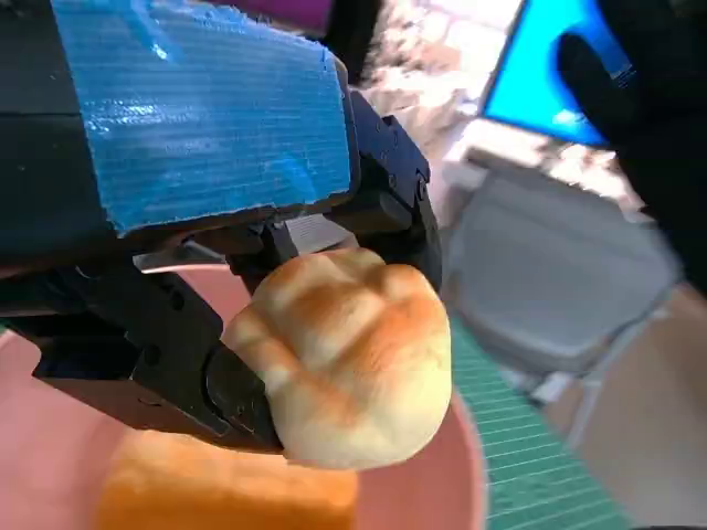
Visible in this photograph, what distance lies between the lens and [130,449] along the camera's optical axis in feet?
0.556

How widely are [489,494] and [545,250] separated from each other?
75.8 centimetres

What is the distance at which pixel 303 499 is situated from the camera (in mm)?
172

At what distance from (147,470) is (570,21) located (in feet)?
3.932

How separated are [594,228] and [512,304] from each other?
0.810 ft

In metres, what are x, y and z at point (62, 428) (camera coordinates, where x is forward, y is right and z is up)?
(0.180, -0.121, -0.068)

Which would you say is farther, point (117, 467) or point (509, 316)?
point (509, 316)

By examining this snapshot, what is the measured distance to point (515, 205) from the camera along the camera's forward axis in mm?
936

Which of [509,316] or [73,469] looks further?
[509,316]

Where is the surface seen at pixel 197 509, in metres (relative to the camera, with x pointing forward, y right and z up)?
(0.161, -0.058, -0.091)

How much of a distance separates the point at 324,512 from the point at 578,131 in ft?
3.739

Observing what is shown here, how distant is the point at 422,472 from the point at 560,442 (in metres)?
0.215

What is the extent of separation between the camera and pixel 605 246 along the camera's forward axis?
0.891 meters

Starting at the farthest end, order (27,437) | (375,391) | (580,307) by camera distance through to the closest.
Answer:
(580,307) → (27,437) → (375,391)

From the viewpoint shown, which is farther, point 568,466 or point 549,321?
point 549,321

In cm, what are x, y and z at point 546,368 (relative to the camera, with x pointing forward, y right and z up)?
(105.6, 47.6, -24.6)

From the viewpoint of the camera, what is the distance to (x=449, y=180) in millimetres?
1032

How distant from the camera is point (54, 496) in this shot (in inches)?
6.57

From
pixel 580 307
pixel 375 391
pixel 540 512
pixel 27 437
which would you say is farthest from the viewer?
pixel 580 307

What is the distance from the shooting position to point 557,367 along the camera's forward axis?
41.31 inches

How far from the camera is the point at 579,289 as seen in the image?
3.096ft

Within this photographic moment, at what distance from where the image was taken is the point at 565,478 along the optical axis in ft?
1.045

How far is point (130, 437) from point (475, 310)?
38.44 inches
